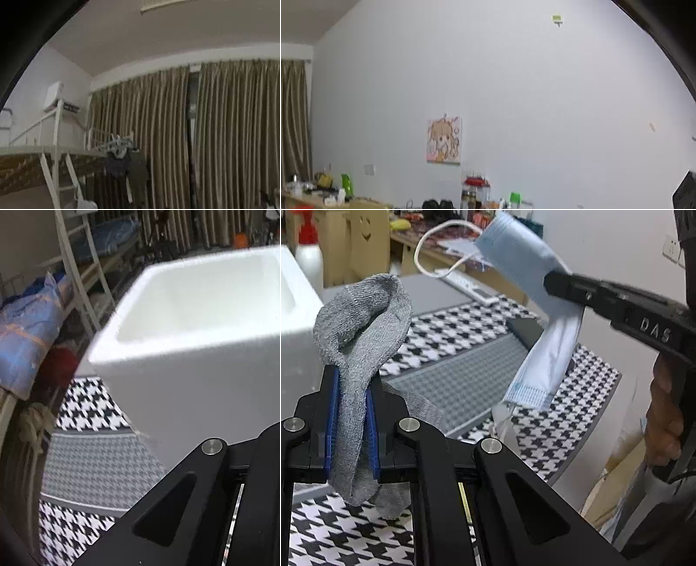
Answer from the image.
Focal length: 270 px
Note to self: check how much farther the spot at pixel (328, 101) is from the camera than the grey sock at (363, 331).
242.0 cm
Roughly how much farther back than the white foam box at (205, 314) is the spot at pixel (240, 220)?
307.7 cm
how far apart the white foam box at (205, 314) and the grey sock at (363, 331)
22.8 cm
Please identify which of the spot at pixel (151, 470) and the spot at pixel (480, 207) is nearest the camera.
the spot at pixel (151, 470)
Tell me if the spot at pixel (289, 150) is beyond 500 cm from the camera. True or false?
false
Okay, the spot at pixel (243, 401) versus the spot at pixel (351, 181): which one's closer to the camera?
the spot at pixel (243, 401)
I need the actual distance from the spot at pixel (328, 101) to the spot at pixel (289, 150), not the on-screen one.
93.6 cm
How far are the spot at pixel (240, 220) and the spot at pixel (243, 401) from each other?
370.8 cm
